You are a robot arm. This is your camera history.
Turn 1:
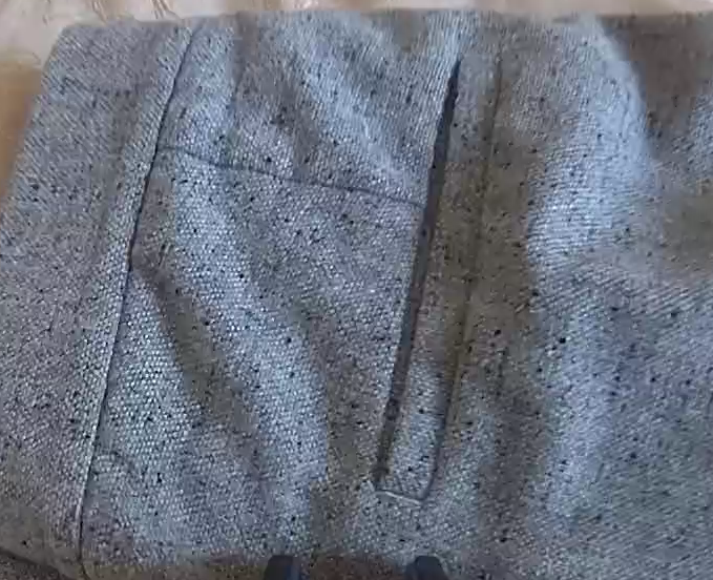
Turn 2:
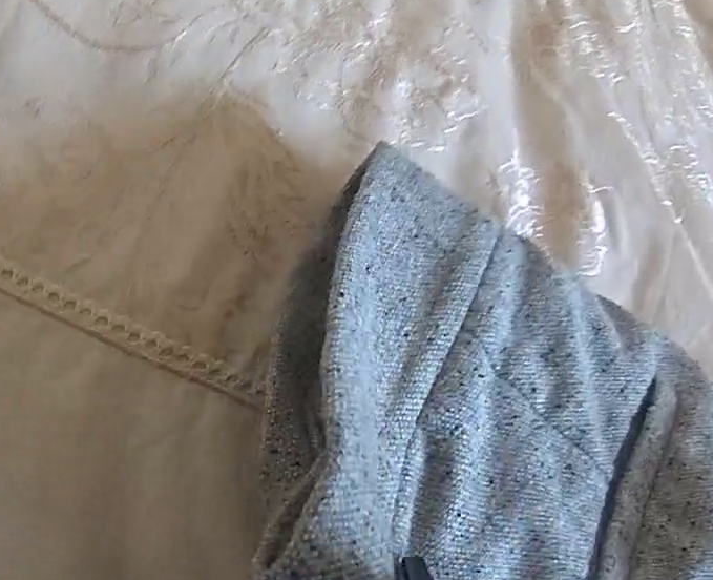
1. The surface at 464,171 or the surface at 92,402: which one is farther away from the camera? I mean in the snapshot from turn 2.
The surface at 464,171
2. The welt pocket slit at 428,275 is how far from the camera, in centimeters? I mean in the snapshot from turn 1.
Approx. 15.9 cm
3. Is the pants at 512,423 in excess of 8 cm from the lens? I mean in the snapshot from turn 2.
Yes
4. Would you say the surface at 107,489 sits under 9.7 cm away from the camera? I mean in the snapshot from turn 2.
No
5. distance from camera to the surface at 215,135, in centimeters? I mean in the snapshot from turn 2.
Approx. 22.2 cm
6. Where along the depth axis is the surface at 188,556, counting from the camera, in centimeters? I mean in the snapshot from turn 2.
Approx. 16.2 cm
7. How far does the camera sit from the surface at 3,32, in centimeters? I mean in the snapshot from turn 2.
Approx. 20.5 cm
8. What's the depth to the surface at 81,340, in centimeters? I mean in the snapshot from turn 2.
Approx. 17.7 cm
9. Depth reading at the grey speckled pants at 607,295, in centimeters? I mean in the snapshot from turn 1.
Approx. 15.2 cm
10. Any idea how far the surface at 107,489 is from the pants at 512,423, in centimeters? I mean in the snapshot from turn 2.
Approx. 9.6 cm
